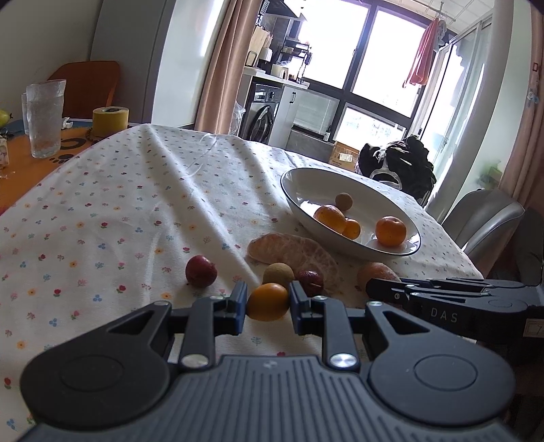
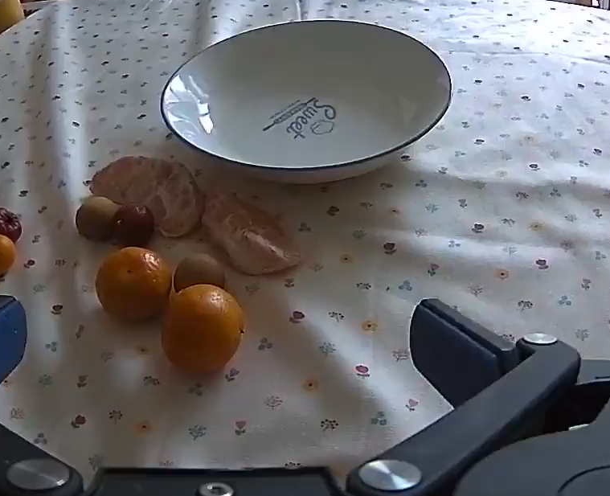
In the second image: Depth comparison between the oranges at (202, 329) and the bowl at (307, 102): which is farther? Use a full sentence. Between the oranges at (202, 329) and the bowl at (307, 102), the more distant from the lens is the bowl.
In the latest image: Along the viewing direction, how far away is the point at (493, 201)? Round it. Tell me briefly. The depth of the point at (493, 201) is 0.36 m.
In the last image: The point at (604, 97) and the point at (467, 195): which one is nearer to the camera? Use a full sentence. Comparing the point at (604, 97) and the point at (467, 195), the smaller distance from the camera belongs to the point at (467, 195).
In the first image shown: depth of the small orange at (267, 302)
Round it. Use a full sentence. The estimated depth of the small orange at (267, 302) from the camera is 0.13 m.
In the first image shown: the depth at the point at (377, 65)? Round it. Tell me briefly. The depth at the point at (377, 65) is 2.16 m.
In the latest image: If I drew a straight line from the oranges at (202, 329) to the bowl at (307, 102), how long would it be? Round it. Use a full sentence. The direct distance between the oranges at (202, 329) and the bowl at (307, 102) works out to 0.24 m.
